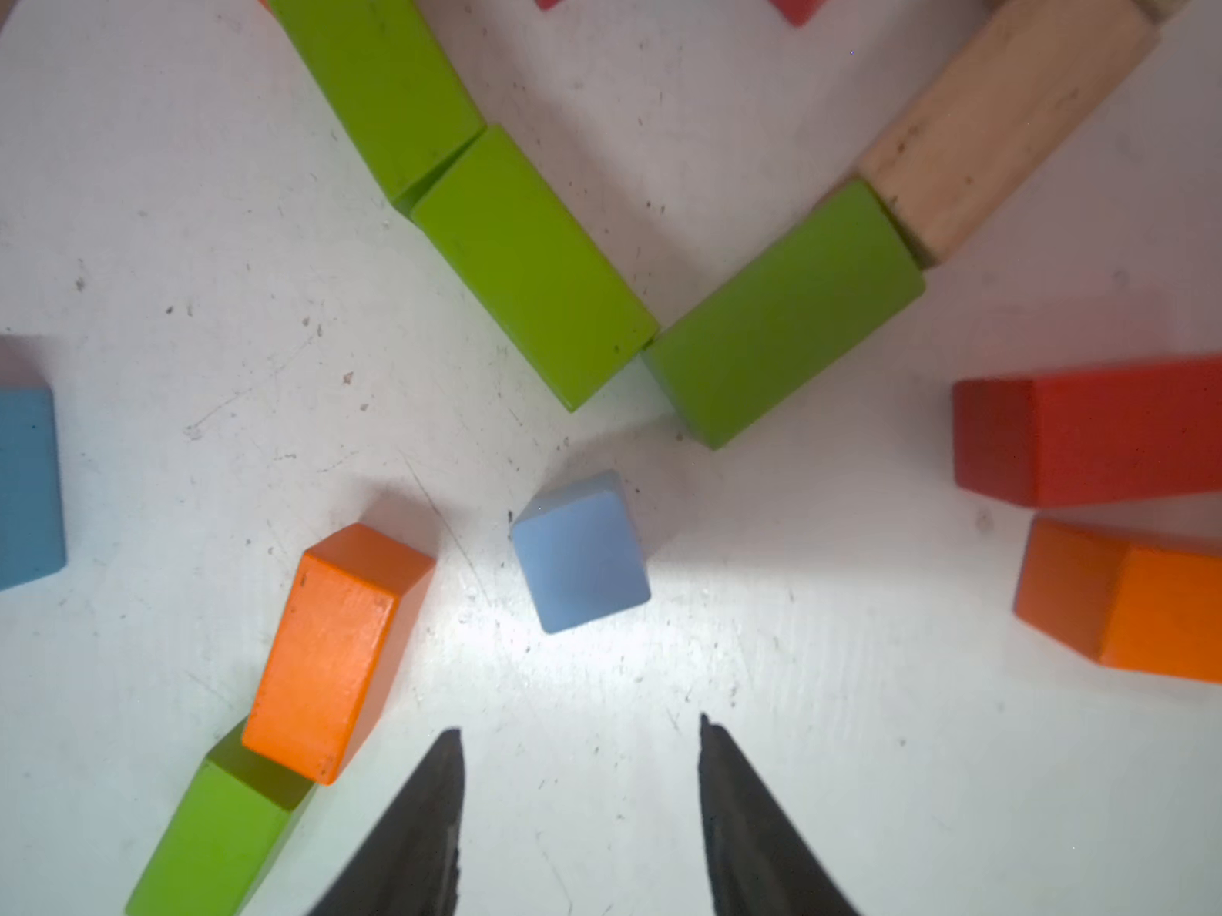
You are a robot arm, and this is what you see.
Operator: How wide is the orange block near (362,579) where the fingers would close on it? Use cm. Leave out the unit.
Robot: 2.9
